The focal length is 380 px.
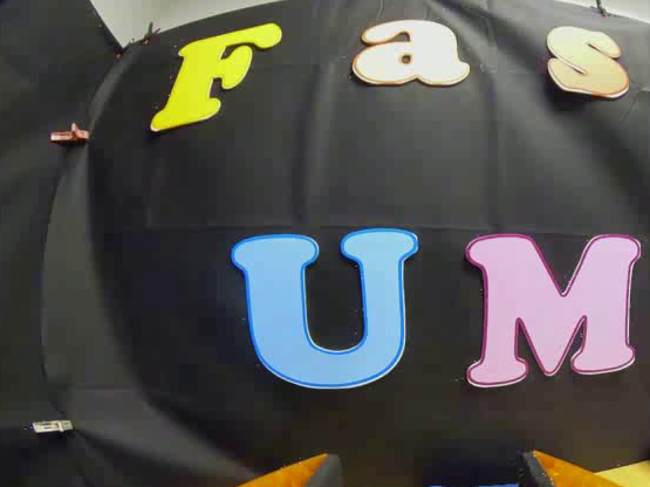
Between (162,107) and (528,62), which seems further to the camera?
(162,107)

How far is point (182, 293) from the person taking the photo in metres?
0.728

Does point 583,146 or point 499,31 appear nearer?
point 583,146

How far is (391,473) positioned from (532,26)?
1.165 metres

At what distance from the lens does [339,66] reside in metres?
0.717

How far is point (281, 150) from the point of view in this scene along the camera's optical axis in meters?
0.715

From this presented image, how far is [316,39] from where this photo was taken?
2.433 feet

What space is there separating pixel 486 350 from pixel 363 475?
400mm

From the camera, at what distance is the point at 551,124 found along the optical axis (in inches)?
23.97

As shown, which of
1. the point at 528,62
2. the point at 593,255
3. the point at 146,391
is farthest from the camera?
the point at 146,391

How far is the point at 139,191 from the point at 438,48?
2.370ft

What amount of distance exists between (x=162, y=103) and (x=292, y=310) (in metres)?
0.656

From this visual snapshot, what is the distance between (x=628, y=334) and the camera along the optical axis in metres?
0.532

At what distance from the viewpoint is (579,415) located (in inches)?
21.50

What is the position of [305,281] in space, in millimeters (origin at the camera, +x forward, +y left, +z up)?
(667, 36, -74)

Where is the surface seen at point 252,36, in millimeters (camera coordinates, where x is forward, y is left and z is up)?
(786, 219, 569)

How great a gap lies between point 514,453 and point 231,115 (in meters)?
0.984

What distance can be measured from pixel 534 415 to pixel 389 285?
0.402m

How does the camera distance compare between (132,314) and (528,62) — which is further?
(132,314)

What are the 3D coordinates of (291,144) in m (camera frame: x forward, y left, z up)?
(0.713, 0.074, 0.215)

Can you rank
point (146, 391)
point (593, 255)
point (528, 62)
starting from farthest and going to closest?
point (146, 391), point (528, 62), point (593, 255)

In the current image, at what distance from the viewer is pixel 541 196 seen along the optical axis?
599 mm

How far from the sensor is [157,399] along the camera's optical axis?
0.732 meters
